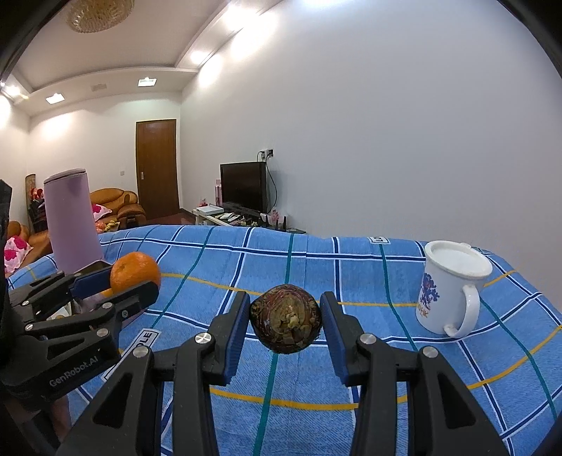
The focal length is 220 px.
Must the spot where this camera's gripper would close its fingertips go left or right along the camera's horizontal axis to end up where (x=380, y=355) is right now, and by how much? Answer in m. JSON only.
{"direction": "right", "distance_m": 0.034}

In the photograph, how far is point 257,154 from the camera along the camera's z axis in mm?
1815

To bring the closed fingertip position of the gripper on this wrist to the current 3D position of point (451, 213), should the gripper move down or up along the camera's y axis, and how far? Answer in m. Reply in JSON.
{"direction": "up", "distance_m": 0.184}

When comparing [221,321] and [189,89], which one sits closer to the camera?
[221,321]

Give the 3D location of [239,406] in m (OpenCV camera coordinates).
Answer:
(-0.037, 0.139, 0.140)

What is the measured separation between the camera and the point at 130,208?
2818mm

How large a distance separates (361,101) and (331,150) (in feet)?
1.323

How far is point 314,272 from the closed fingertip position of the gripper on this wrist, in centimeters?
19.9

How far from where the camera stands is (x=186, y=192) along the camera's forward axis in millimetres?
3744

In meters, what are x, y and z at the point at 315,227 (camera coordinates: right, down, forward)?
(0.242, -0.109, 1.599)

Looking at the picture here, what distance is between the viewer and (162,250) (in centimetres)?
36.5

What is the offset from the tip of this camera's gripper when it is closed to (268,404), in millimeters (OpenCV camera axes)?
(-14, 100, 14)

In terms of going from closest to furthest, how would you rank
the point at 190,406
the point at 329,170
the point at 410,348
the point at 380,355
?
the point at 190,406 → the point at 380,355 → the point at 410,348 → the point at 329,170

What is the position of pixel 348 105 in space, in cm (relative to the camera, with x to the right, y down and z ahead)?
(41.5, -87.3, 114.2)

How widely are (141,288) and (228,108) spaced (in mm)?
2643

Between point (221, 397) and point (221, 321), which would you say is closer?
point (221, 321)

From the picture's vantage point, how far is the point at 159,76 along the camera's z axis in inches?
97.96

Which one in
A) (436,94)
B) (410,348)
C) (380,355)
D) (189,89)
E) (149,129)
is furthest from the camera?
(149,129)

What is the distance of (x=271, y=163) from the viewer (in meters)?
1.806

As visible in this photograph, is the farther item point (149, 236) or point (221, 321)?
point (149, 236)

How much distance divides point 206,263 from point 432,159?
114.4 centimetres

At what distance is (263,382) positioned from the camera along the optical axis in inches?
6.57

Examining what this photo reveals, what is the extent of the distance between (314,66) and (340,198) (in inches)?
41.26

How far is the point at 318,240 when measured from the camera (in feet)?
1.178

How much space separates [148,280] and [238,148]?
2.298 metres

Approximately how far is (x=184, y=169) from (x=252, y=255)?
3955mm

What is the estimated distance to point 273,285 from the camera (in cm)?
31.5
